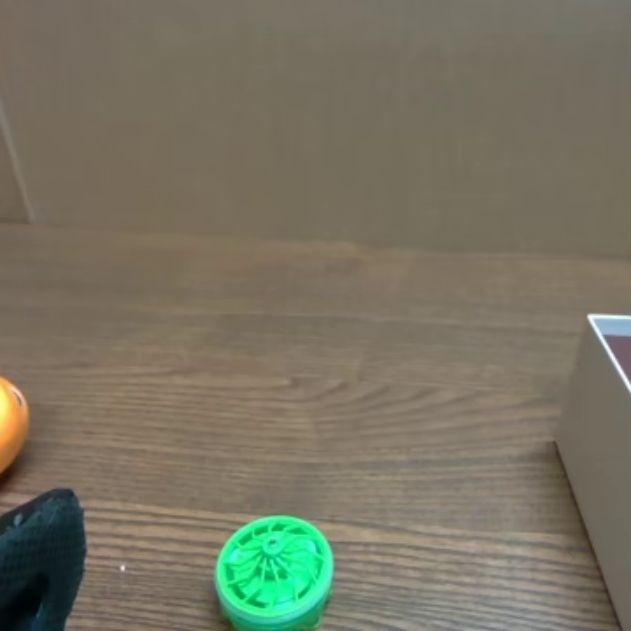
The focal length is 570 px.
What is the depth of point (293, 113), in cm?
54.6
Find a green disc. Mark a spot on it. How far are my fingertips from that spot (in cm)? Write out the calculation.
Where the fingertips would meet: at (361, 518), depth: about 9.5 cm
Green disc: at (276, 568), depth: about 24.2 cm
Forward = object depth - fingertip depth = 24.2 - 9.5 = 14.7 cm
Right of the fingertips: about -3.8 cm
Down from the fingertips: about 7.4 cm
Total distance = sqrt(forward^2 + right^2 + down^2) = sqrt(14.7^2 + (-3.8)^2 + 7.4^2) = 16.9 cm
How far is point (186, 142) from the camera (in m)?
0.569
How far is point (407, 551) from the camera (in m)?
0.281
